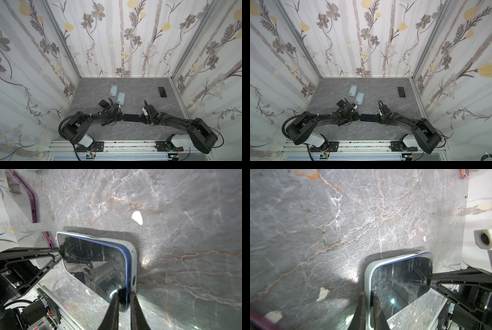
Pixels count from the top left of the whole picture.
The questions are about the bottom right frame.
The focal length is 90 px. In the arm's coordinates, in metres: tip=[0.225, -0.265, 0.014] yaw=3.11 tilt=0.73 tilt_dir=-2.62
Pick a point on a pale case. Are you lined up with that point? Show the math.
Pale case: pixel (366, 274)
Spot straight below the gripper: (363, 295)
Gap right in the image ≈ -0.001 m
Gap up in the image ≈ 0.025 m
Image right, in the arm's axes = (cos(yaw), sin(yaw)) = (cos(3.11), sin(3.11)) = (-1.000, 0.032)
Image up, in the arm's axes = (-sin(yaw), cos(yaw)) = (-0.032, -1.000)
Move = gap right × image right + gap up × image up = -0.001 × (-1.000, 0.032) + 0.025 × (-0.032, -1.000) = (0.000, -0.025) m
Target = tip + move = (0.225, -0.265) + (0.000, -0.025) = (0.225, -0.290) m
Length of the move = √(0.000² + (-0.025)²) = 0.025 m
Lined up (within 0.02 m)? 0.025 ≥ 0.02, so no
